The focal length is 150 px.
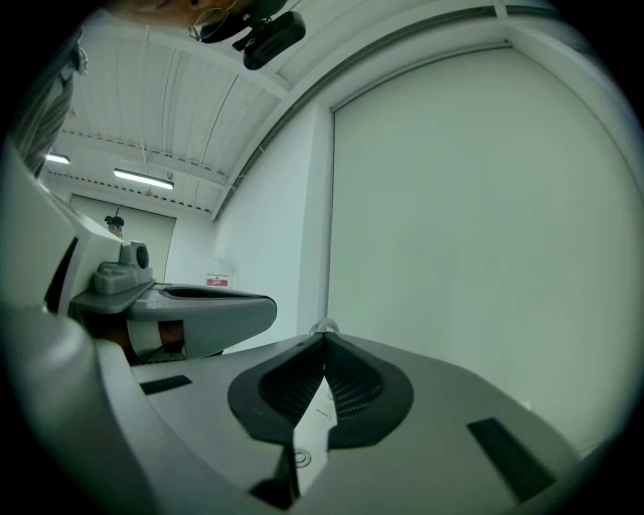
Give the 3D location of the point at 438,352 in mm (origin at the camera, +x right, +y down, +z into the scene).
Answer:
(347, 291, 348)

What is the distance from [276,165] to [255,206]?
40.3 cm

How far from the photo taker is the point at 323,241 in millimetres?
747

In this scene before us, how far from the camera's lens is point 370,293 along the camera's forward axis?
0.554 meters

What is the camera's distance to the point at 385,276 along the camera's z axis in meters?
0.527

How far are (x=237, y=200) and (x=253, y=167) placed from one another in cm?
51.1

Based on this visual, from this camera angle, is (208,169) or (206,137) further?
(208,169)

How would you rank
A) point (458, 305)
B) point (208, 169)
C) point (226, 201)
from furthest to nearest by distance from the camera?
point (226, 201)
point (208, 169)
point (458, 305)

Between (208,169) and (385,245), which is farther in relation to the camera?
(208,169)

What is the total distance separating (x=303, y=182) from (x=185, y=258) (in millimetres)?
3905

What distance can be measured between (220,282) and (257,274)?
0.559m

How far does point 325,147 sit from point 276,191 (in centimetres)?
44.6

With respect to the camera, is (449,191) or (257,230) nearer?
(449,191)

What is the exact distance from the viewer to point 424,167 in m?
0.485

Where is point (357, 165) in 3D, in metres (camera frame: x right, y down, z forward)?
(0.183, -0.486, 0.730)

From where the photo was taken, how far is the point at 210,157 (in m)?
1.759

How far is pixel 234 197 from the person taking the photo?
2197mm

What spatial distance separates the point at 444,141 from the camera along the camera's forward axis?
42.9 cm

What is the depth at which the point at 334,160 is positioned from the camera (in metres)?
0.872

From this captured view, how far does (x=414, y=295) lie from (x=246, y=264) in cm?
114.7

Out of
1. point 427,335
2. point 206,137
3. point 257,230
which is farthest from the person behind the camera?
point 206,137

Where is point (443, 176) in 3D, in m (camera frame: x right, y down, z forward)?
(0.436, -0.292, 0.431)

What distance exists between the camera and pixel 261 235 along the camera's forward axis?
101.2 cm
